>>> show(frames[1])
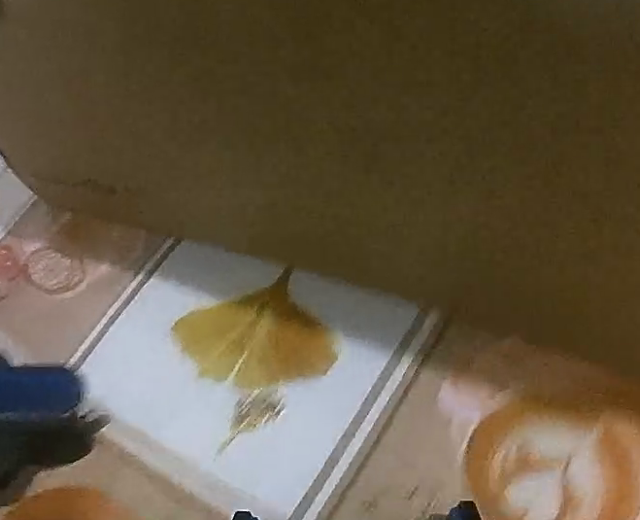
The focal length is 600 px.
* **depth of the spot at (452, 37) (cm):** 8.8
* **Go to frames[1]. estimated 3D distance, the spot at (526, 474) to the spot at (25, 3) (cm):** 16.7
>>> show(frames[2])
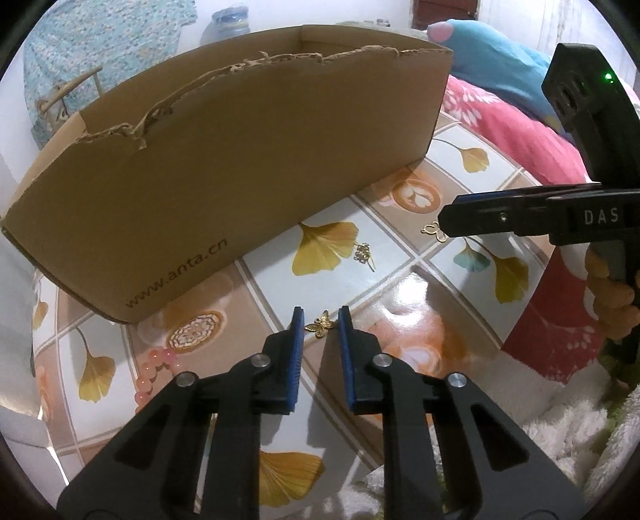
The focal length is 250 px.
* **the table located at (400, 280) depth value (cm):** 14.2
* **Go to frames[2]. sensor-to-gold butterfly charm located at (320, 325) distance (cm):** 12.8
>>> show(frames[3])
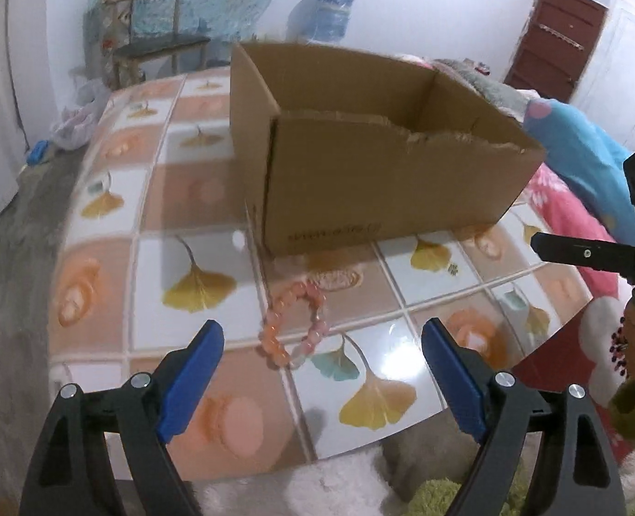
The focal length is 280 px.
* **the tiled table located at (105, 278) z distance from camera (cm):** 16.6
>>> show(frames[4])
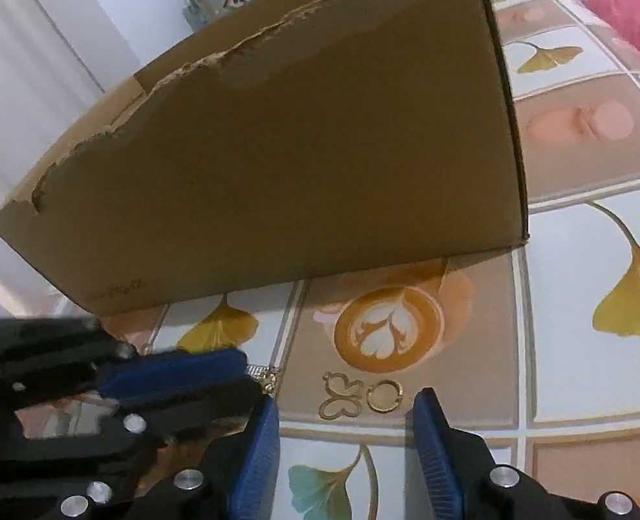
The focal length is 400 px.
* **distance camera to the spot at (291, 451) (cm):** 13.2
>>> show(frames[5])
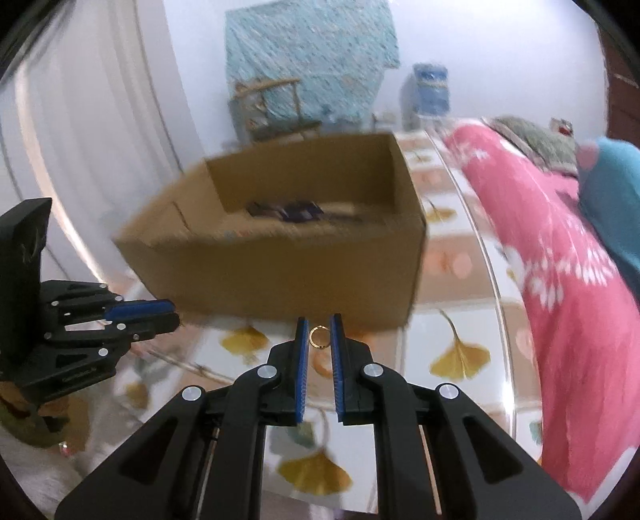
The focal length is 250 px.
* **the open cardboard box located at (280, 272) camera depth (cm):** 17.6
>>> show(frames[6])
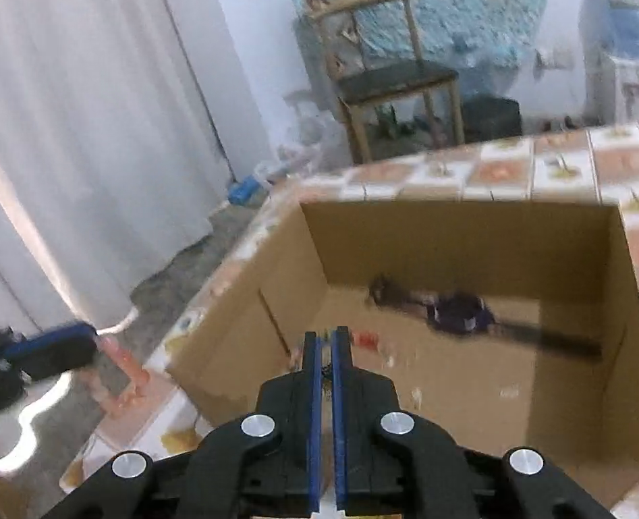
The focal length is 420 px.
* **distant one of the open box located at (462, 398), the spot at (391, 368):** spot at (391, 368)
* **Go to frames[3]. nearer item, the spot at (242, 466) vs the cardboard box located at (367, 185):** spot at (242, 466)
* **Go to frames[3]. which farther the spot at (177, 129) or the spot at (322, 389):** spot at (177, 129)
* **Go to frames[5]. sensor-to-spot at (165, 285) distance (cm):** 23.1
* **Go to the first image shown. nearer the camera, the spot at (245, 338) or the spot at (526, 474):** spot at (526, 474)
